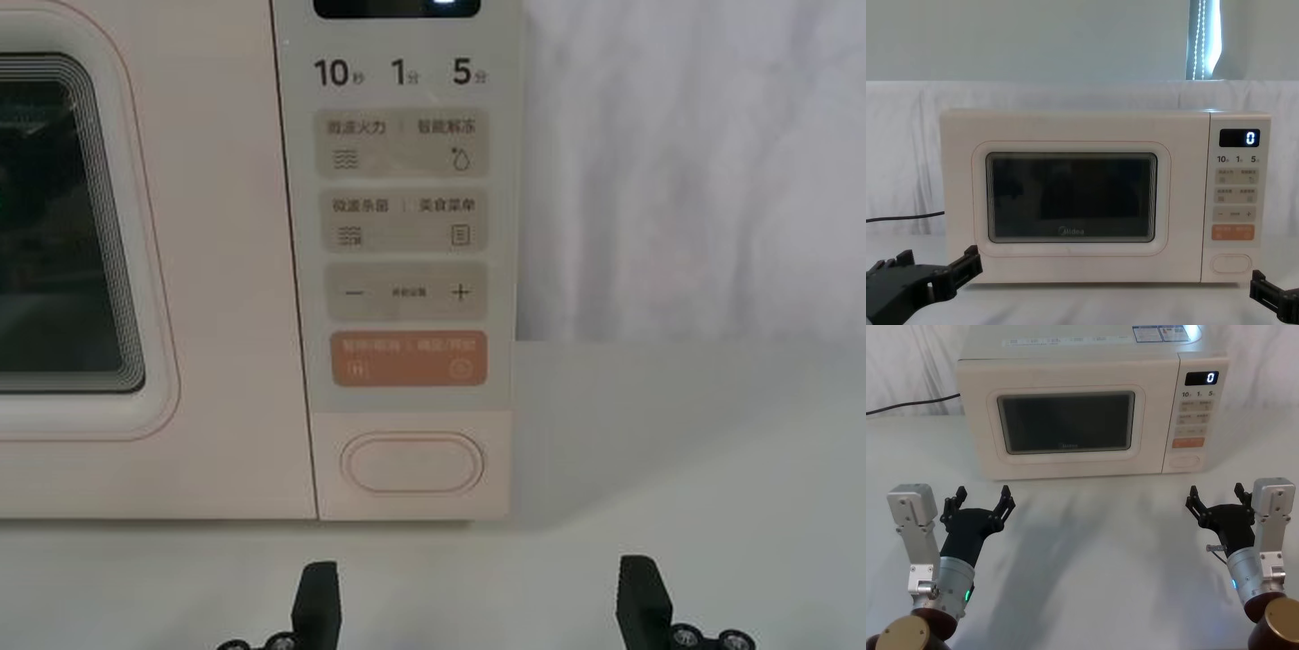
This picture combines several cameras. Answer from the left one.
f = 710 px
The depth of the large cream button near (413, 462) is 0.285 metres.
Judging from the image, the large cream button near (413, 462) is about 0.057 metres long.
